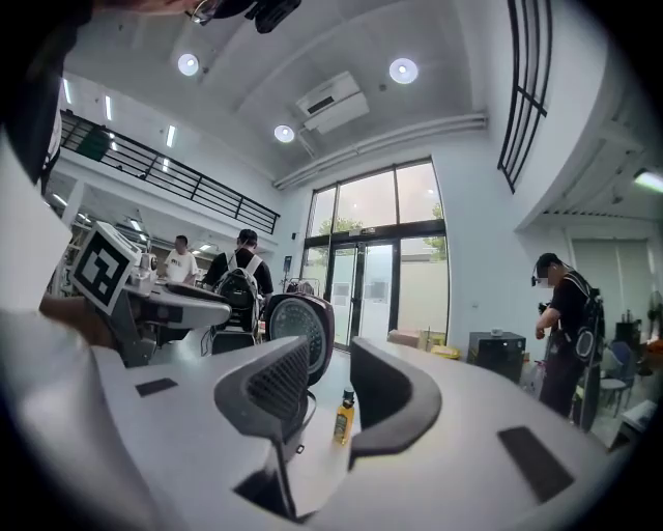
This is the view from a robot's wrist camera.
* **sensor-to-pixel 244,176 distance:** 13 feet
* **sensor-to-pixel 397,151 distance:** 10 feet
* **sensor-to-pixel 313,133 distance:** 13 feet
